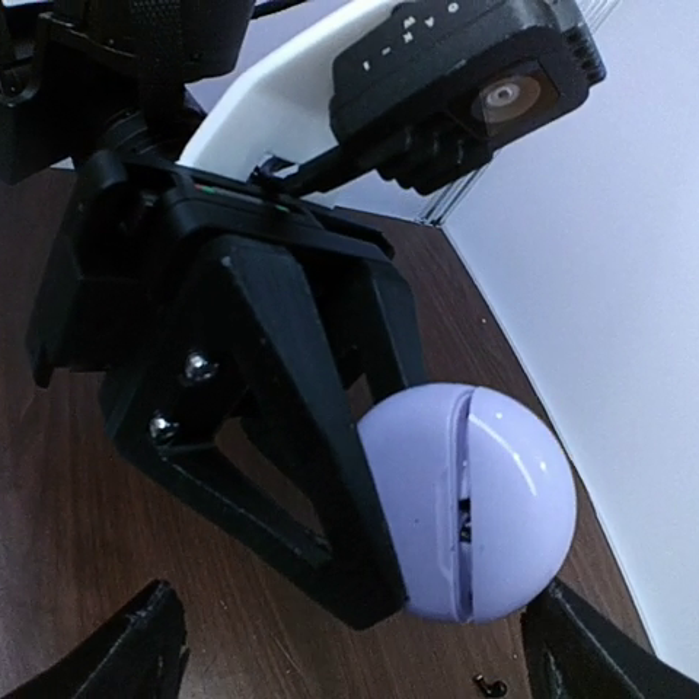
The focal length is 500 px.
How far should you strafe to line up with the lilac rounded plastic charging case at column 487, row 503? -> Maybe 0.9 inches right.
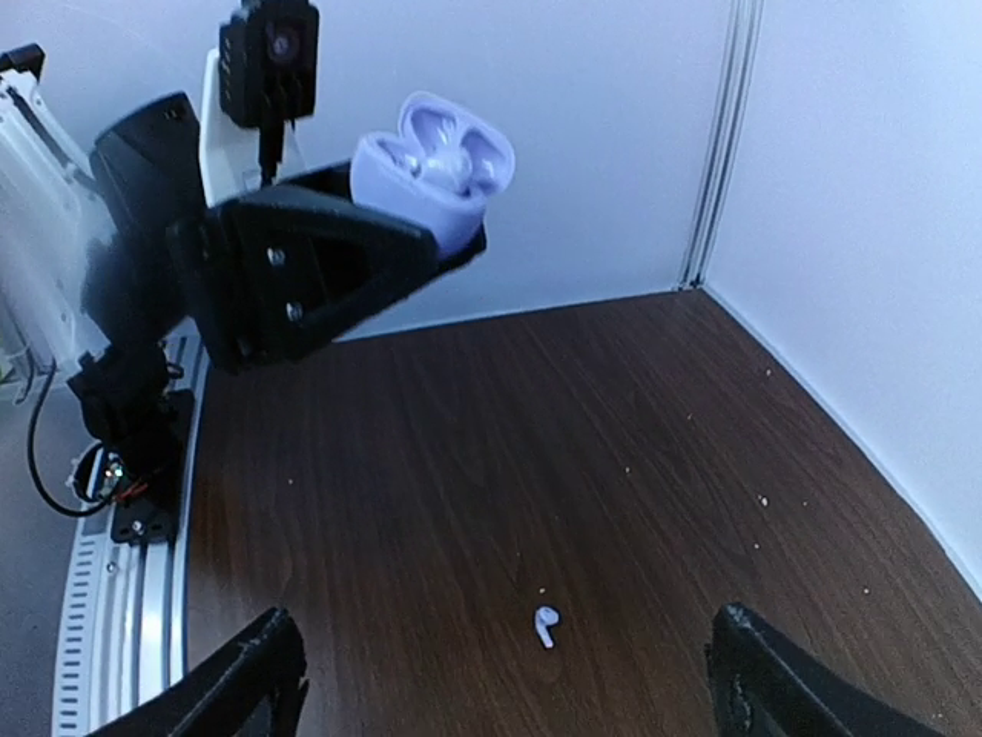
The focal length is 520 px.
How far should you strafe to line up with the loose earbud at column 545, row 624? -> Maybe 1.3 inches right.
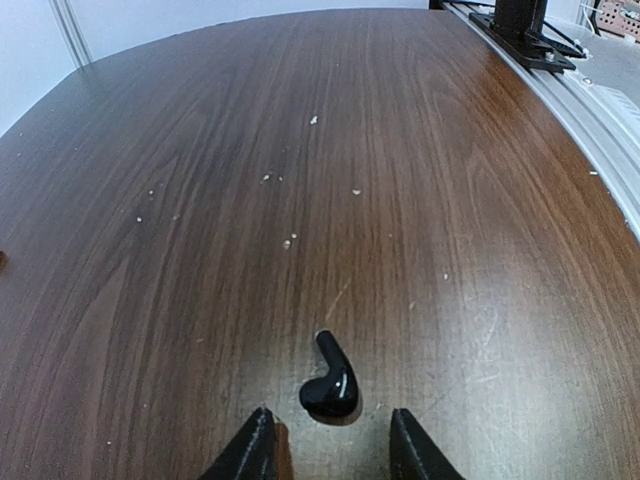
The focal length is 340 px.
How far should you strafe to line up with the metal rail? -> Maybe 8.5 inches right.
